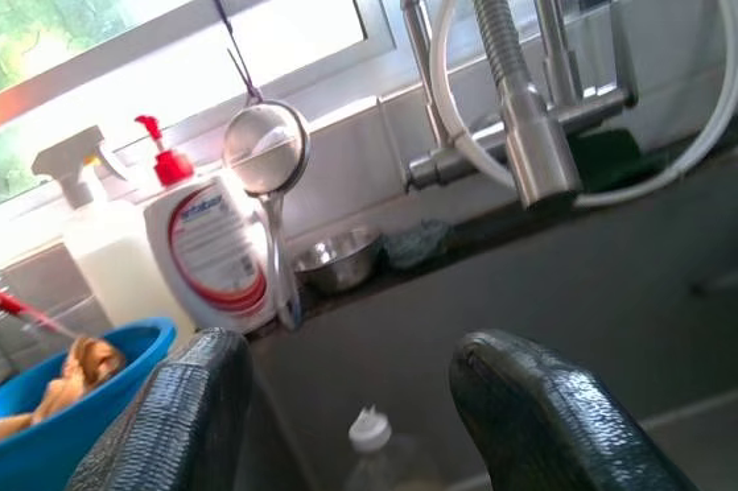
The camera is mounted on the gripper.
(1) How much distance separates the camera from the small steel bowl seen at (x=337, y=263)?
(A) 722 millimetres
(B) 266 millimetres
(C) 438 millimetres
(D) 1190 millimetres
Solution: C
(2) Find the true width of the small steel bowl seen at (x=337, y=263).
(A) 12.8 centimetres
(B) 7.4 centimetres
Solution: B
